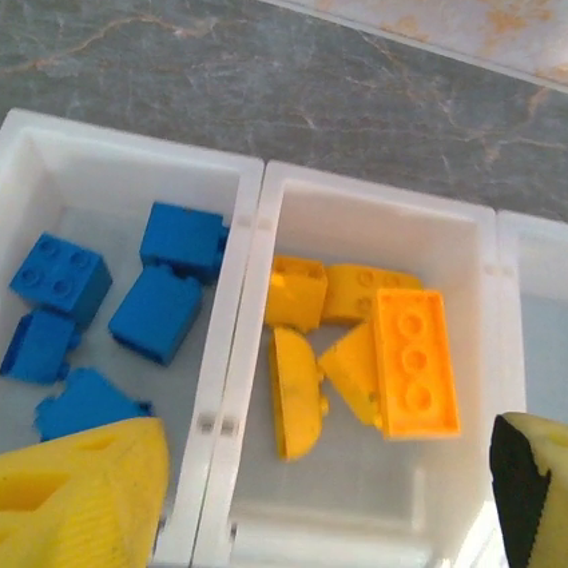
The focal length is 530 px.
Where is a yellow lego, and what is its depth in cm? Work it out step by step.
Position in the image: (412, 350)
Edges: (409, 291), (421, 436)
Apparent size = √((421 − 409)² + (436 − 291)²) = 145 px
Real size ≈ 6.3 cm
Depth = focal length × real size ÷ apparent size = 530 × 6.3 ÷ 145 = 23.0 cm
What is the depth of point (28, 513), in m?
0.061
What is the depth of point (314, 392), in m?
0.259
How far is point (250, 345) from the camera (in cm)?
21.8
